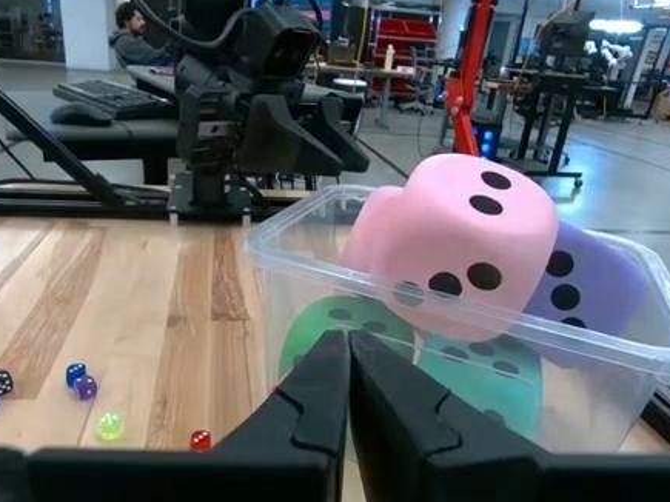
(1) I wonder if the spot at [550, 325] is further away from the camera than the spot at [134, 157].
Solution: No
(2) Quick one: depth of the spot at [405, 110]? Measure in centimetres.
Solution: 549.5
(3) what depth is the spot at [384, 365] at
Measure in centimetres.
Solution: 8.6
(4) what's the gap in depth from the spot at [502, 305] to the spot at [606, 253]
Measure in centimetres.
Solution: 6.2
